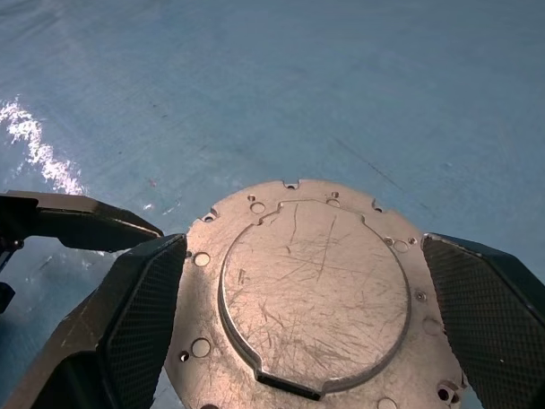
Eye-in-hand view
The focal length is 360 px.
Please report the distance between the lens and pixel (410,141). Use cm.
22.8 cm
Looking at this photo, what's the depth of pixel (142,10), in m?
0.425 m
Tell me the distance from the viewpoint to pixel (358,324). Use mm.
90 mm
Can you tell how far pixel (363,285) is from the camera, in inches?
3.8 in
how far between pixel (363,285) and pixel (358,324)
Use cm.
1.1 cm
